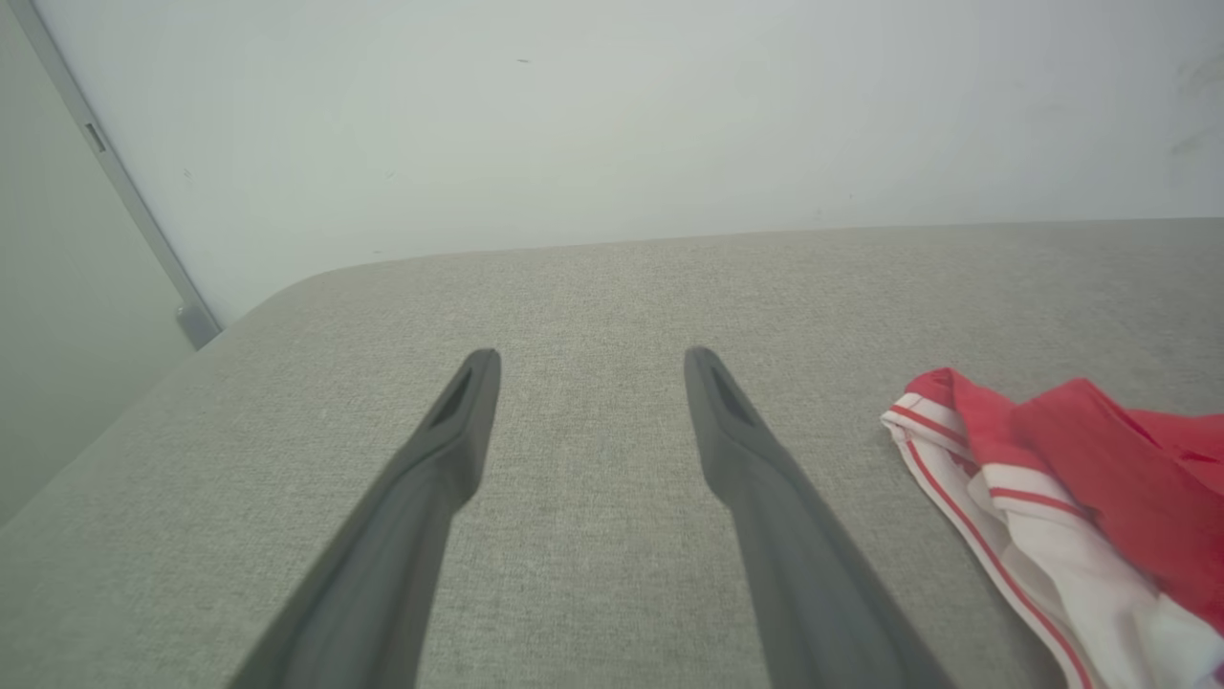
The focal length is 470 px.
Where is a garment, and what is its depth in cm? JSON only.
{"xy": [988, 448], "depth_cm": 17.8}
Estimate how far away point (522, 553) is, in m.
0.20
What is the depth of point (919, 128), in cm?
58.4
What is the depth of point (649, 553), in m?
0.19
